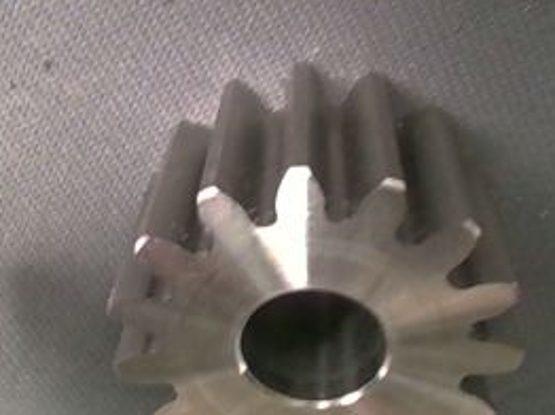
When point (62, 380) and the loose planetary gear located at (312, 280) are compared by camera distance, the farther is point (62, 380).
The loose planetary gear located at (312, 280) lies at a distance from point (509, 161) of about 3.4 centimetres.
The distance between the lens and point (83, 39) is 9.3 centimetres.
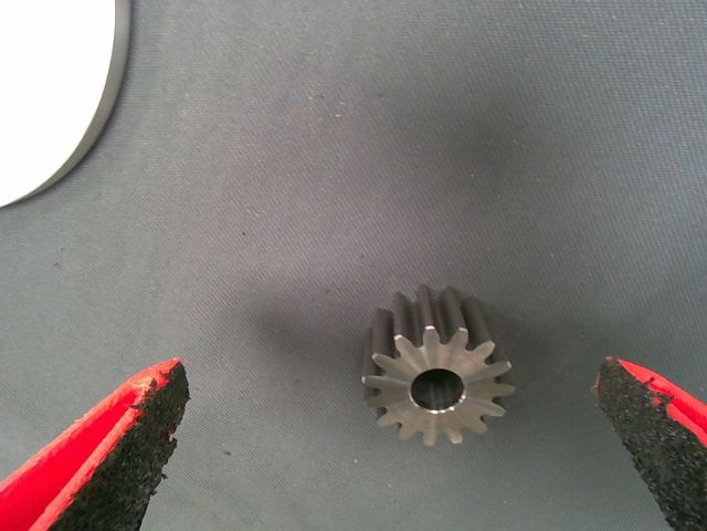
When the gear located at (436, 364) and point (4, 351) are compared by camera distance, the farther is point (4, 351).
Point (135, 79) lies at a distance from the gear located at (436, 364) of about 11.1 centimetres.
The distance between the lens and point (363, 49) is 10.7 centimetres.
